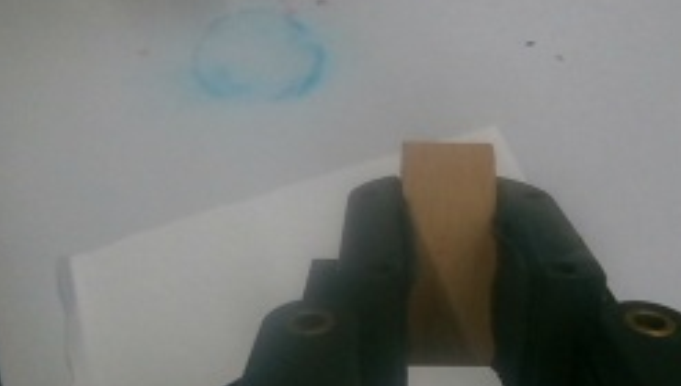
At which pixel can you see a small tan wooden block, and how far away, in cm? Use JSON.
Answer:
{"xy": [448, 252], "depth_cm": 9.7}

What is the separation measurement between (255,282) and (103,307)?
0.045 metres

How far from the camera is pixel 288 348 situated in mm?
70

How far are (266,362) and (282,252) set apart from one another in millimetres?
124

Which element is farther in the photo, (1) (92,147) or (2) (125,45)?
(2) (125,45)

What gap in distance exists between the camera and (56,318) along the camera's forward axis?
0.183m

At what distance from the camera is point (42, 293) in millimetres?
187

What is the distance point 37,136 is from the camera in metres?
0.214

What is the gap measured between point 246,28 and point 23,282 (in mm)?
118

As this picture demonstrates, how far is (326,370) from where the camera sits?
6.6 cm

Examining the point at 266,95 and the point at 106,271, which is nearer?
the point at 106,271

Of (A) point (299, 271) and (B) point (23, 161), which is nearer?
(A) point (299, 271)

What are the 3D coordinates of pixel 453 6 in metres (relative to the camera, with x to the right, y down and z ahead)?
(0.046, -0.075, 0.242)

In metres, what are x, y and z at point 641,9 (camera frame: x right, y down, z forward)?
(0.126, -0.077, 0.242)

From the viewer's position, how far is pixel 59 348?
17.9 centimetres

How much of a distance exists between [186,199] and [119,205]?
0.021 meters

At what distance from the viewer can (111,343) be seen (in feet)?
0.588

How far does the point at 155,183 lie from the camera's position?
20.4 centimetres
